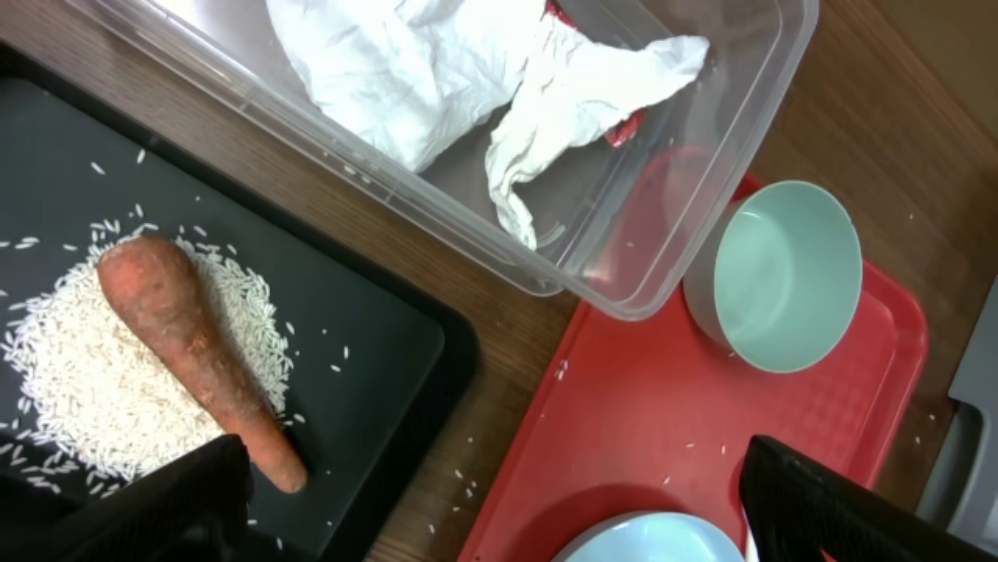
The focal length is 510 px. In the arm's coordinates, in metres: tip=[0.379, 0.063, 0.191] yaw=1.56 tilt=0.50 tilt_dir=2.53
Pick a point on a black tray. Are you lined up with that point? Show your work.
Black tray: pixel (376, 406)
Spot straight below the gripper: (392, 325)
Error right in the picture ≈ -0.009 m
Error up in the picture ≈ -0.047 m
Picture right, in the arm's axes = (cos(yaw), sin(yaw)) = (cos(1.56), sin(1.56)) = (0.011, 1.000)
Picture up, in the arm's axes = (-sin(yaw), cos(yaw)) = (-1.000, 0.011)
Move = error right × picture right + error up × picture up = -0.009 × (0.011, 1.000) + (-0.047) × (-1.000, 0.011) = (0.047, -0.010) m
Target = tip + move = (0.379, 0.063) + (0.047, -0.010) = (0.426, 0.053) m
Length of the move = √(0.047² + (-0.010)²) = 0.048 m
Lined up (within 0.02 m)? 0.048 ≥ 0.02, so no
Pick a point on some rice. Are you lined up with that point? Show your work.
Rice: pixel (122, 419)
Spot straight below the gripper: (392, 325)
Error right in the picture ≈ -0.133 m
Error up in the picture ≈ -0.042 m
Picture right, in the arm's axes = (cos(yaw), sin(yaw)) = (cos(1.56), sin(1.56)) = (0.011, 1.000)
Picture up, in the arm's axes = (-sin(yaw), cos(yaw)) = (-1.000, 0.011)
Move = error right × picture right + error up × picture up = -0.133 × (0.011, 1.000) + (-0.042) × (-1.000, 0.011) = (0.041, -0.133) m
Target = tip + move = (0.379, 0.063) + (0.041, -0.133) = (0.420, -0.070) m
Length of the move = √(0.041² + (-0.133)²) = 0.139 m
Lined up (within 0.02 m)? 0.139 ≥ 0.02, so no
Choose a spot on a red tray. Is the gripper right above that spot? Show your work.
Red tray: pixel (649, 412)
Spot straight below the gripper: (392, 325)
Error right in the picture ≈ 0.170 m
Error up in the picture ≈ -0.065 m
Picture right, in the arm's axes = (cos(yaw), sin(yaw)) = (cos(1.56), sin(1.56)) = (0.011, 1.000)
Picture up, in the arm's axes = (-sin(yaw), cos(yaw)) = (-1.000, 0.011)
Move = error right × picture right + error up × picture up = 0.170 × (0.011, 1.000) + (-0.065) × (-1.000, 0.011) = (0.067, 0.169) m
Target = tip + move = (0.379, 0.063) + (0.067, 0.169) = (0.446, 0.232) m
Length of the move = √(0.067² + 0.169²) = 0.182 m
Lined up (within 0.02 m)? 0.182 ≥ 0.02, so no
